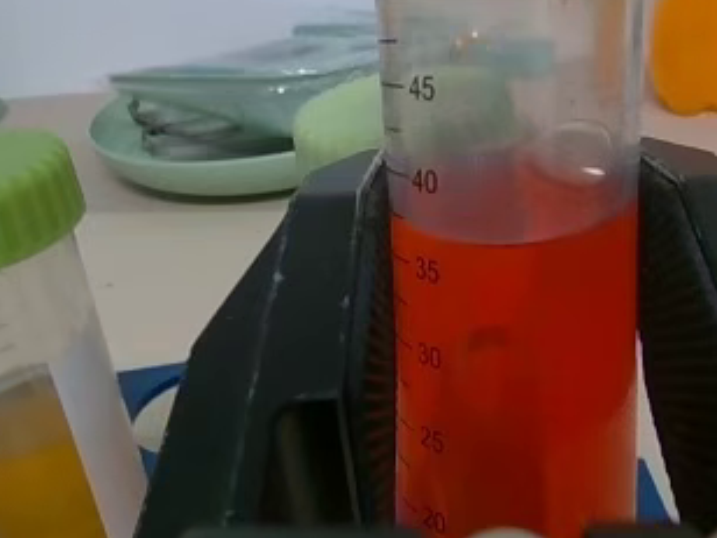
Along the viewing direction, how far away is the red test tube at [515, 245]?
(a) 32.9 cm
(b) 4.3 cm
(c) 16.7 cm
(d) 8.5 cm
d
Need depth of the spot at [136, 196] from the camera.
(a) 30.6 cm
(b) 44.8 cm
b
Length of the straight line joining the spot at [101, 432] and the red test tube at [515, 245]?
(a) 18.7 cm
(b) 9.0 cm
b
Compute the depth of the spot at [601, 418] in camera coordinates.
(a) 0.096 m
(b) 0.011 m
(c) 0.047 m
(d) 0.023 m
a
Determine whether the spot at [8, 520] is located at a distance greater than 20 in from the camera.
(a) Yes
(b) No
b
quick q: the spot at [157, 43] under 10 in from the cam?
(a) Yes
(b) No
b
